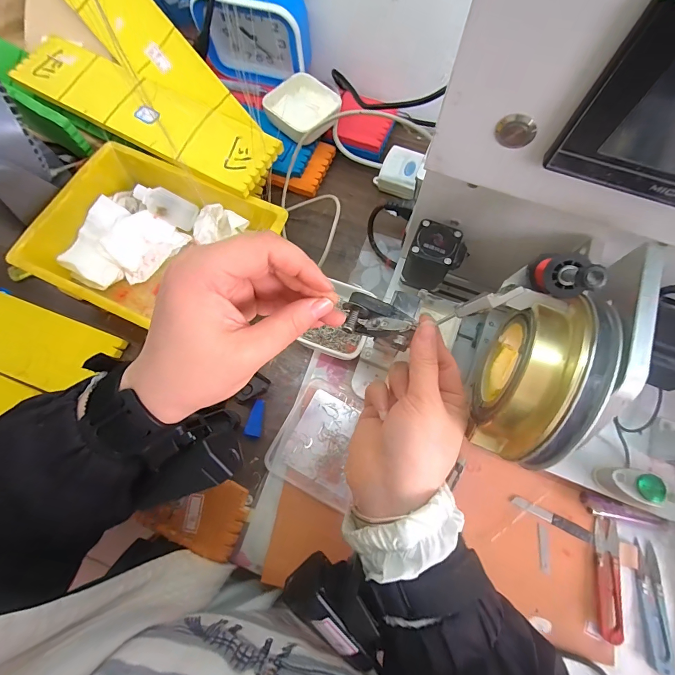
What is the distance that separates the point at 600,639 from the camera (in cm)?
32.1

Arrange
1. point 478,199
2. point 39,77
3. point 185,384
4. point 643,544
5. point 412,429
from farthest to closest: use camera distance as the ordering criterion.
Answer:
point 39,77 → point 643,544 → point 478,199 → point 412,429 → point 185,384

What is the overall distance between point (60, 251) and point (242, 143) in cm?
24.2

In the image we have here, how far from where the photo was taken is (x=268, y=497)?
14.29 inches

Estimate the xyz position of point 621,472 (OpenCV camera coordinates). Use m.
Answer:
(0.260, 0.123, 0.327)

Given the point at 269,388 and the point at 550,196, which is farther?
the point at 269,388

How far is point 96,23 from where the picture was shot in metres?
0.448

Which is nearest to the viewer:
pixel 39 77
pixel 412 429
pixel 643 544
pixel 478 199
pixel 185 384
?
pixel 185 384

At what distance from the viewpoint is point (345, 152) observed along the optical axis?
1.606ft

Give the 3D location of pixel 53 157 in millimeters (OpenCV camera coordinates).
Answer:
(-403, -256, 507)

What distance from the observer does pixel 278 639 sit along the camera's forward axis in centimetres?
24.4

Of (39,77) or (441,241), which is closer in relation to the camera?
(441,241)

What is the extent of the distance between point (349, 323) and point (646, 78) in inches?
8.22

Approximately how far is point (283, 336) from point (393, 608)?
17.8 cm

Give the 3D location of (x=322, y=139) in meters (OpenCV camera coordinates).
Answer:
(-0.020, -0.272, 0.491)

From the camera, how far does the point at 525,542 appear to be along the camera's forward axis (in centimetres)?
34.5

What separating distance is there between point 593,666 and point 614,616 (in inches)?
1.83

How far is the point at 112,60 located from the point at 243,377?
1.641ft

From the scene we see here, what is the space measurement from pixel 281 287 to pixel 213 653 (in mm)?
220

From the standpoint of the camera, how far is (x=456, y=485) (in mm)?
362

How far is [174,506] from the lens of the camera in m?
0.349

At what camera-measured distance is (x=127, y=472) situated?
0.722 feet

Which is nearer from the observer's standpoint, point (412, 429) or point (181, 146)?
point (412, 429)
